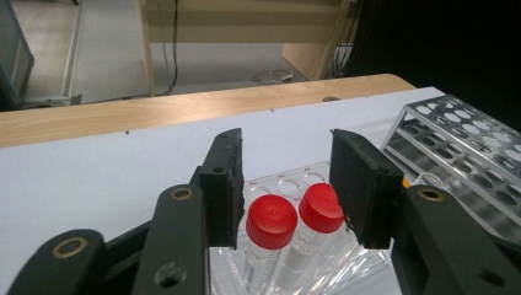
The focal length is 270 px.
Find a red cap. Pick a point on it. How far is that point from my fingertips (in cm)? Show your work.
Where the fingertips would meet: at (284, 152), depth ≈ 11.2 cm
Red cap: at (272, 213), depth ≈ 11.0 cm
Forward = object depth - fingertip depth = 11.0 - 11.2 = -0.2 cm
Right of the fingertips ≈ -0.5 cm
Down from the fingertips ≈ 2.5 cm
Distance = √(forward² + right² + down²) = √((-0.2)² + (-0.5)² + 2.5²) = 2.6 cm
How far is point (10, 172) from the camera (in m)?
0.252
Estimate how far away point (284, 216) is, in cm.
11.0
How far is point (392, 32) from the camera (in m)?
1.286
